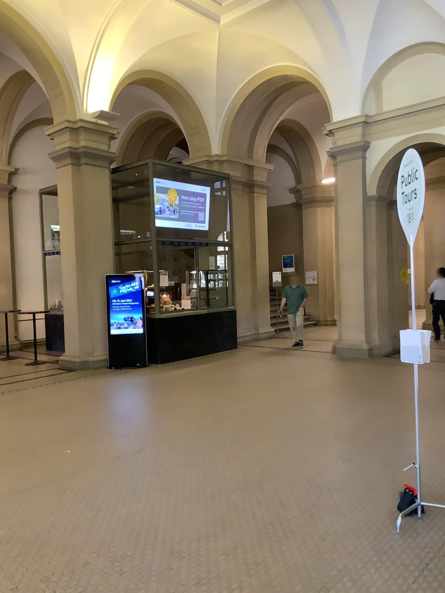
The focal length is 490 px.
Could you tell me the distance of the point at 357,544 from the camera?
299 centimetres

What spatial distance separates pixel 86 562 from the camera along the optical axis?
290 cm

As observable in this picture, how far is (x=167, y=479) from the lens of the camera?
4043 mm

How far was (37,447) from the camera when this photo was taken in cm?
485

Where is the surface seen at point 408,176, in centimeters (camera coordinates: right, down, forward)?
(122, -74, 321)

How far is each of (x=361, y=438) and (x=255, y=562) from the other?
2.28 meters

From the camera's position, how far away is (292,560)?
9.40 ft

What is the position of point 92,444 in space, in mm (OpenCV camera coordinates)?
(-1285, 1545, 4918)

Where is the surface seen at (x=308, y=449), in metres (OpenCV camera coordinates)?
(0.81, 1.49, 4.61)

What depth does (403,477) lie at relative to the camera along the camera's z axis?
3861 millimetres

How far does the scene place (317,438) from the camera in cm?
491

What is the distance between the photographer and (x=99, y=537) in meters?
3.17

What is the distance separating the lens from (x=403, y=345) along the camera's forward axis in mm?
3264

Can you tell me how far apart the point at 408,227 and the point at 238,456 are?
2.53 metres
